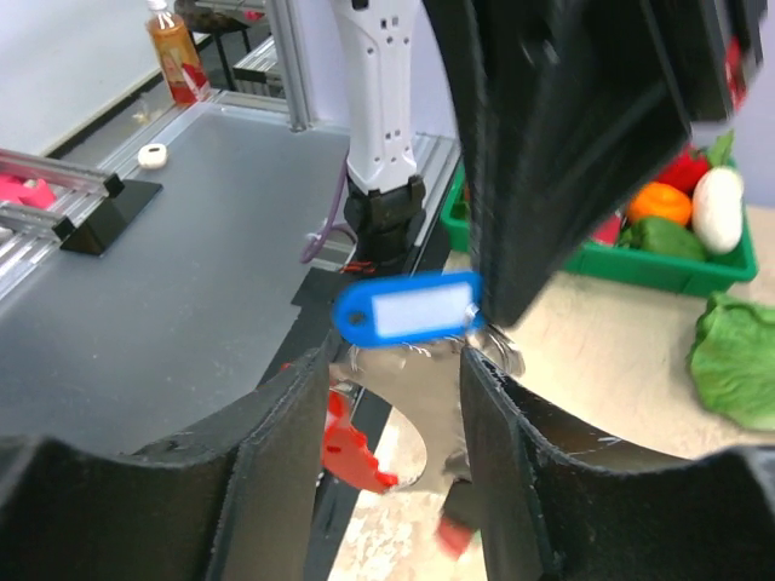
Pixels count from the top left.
Question: From the camera's angle, does the blue plastic key tag at (424,308) head right if it's pushed away from the green lettuce leaf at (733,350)?
Answer: no

Question: Starting your eye at the blue plastic key tag at (424,308) in the image and moving it to the green lettuce leaf, does your gaze move right or left?
Answer: right

Question: Would an on-camera flash light the green lettuce leaf more strongly than the blue plastic key tag at (424,308)?
Answer: no

Question: Towing the blue plastic key tag at (424,308) and the green lettuce leaf away from the lens together, is the green lettuce leaf the trailing one?
Answer: no

